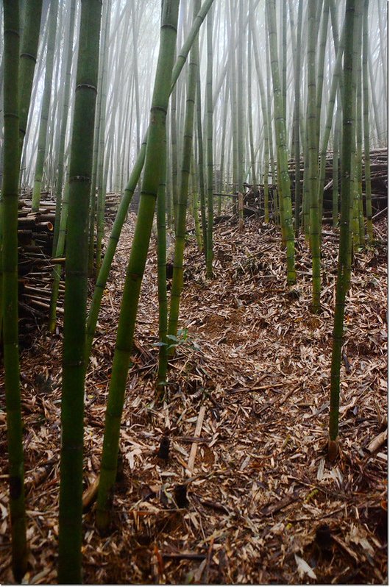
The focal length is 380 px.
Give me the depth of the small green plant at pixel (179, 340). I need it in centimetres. 271
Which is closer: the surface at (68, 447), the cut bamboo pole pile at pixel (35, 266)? surface at (68, 447)
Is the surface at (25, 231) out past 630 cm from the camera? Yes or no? no
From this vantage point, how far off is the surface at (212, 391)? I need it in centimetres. 248
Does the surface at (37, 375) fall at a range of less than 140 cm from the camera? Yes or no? no
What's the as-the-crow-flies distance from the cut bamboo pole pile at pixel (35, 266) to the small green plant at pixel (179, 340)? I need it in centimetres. 148
